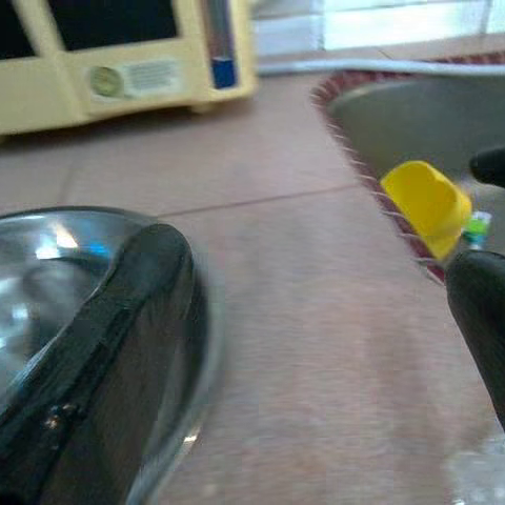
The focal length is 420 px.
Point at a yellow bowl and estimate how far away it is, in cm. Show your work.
Pixel: (436, 207)
Endpoints: (403, 163), (459, 236)
Span in pixels = √((459 − 403)² + (236 − 163)²) = 92 px
Real span ≈ 8.5 cm
Distance from the camera = focal length × real span / span in pixels = 420 × 8.5 / 92 = 38.8 cm
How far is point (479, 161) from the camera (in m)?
0.24
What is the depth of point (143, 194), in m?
0.25
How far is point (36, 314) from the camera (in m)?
0.17
